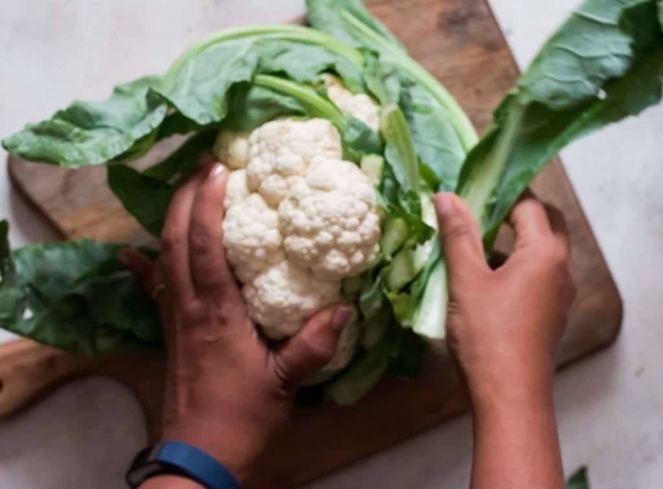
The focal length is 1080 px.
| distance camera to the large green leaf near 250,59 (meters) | 0.613 |
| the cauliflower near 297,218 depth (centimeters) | 59.8 |
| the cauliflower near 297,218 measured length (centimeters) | 16.2 |
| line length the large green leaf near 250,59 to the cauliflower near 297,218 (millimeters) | 95 |
